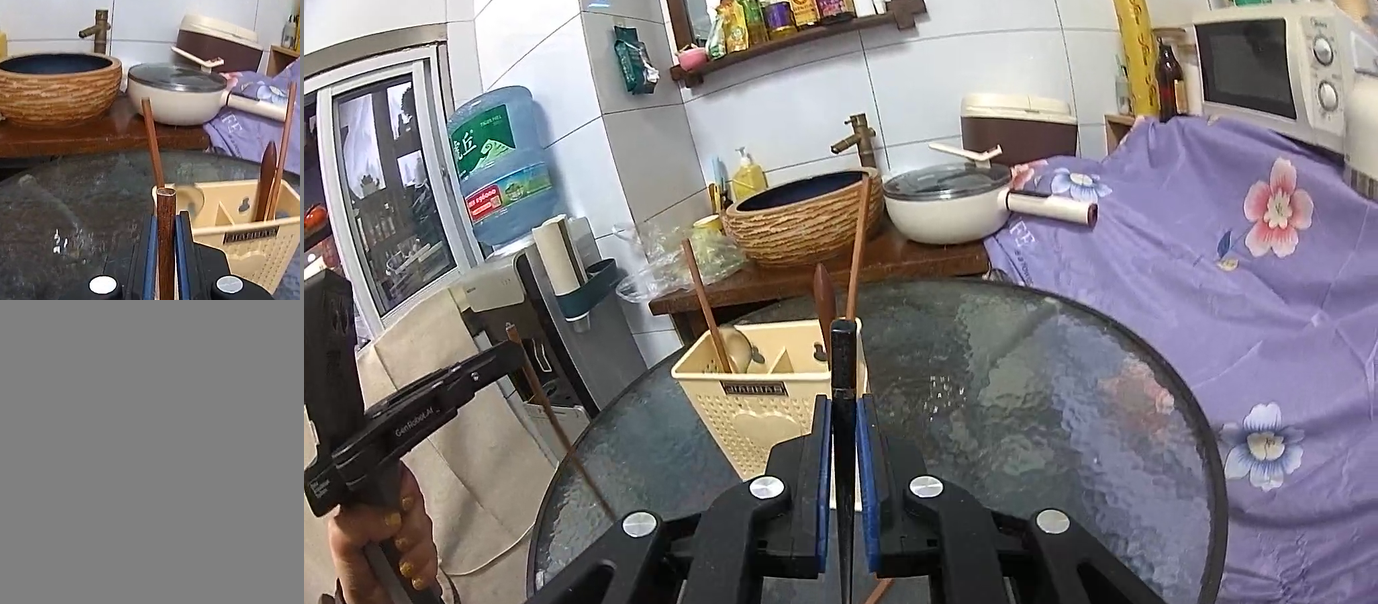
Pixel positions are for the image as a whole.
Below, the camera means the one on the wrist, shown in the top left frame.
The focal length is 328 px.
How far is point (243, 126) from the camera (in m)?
0.89
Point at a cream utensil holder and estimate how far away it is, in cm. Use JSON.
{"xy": [255, 237], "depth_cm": 26.8}
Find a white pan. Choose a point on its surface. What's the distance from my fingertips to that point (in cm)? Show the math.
Where the fingertips would meet: at (167, 222), depth ≈ 13.1 cm
White pan: at (177, 93), depth ≈ 81.5 cm
Forward = object depth - fingertip depth = 81.5 - 13.1 = 68.4 cm
Right of the fingertips ≈ 2.3 cm
Down from the fingertips ≈ -14.3 cm
Distance = √(forward² + right² + down²) = √(68.4² + 2.3² + (-14.3)²) = 69.9 cm
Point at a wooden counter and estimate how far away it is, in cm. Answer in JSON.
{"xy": [52, 141], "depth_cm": 73.4}
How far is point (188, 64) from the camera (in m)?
1.06
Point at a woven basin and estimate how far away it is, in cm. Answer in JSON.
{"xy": [54, 88], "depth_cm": 72.4}
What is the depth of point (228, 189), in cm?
32.5
